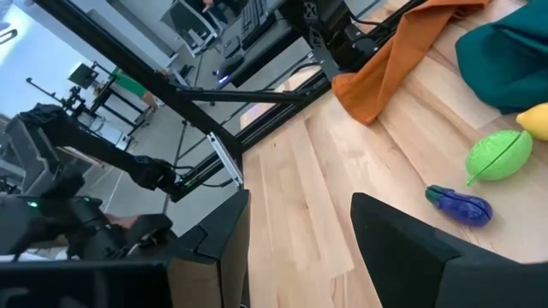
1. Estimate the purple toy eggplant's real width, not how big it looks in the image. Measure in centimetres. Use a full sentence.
Side to side, the width of the purple toy eggplant is about 2.9 centimeters.
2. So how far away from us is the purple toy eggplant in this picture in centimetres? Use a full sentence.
In camera coordinates, the purple toy eggplant has a depth of 31.1 centimeters.
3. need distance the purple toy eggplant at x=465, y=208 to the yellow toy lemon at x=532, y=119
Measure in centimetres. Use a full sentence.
As the crow flies, the purple toy eggplant at x=465, y=208 to the yellow toy lemon at x=532, y=119 is 12.8 centimeters.
